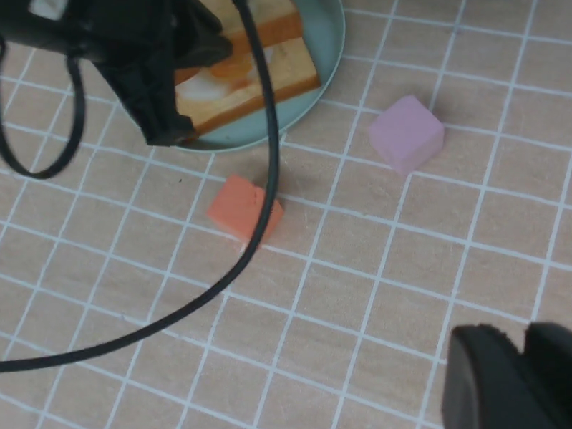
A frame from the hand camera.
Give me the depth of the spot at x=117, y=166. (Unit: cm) Approximately 51.1 cm
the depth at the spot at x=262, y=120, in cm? Approximately 49.9 cm
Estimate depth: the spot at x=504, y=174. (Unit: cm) Approximately 46.0 cm
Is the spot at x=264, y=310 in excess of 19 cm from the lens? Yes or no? Yes
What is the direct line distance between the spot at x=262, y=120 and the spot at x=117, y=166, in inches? Approximately 4.8 in
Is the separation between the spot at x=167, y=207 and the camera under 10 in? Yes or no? No
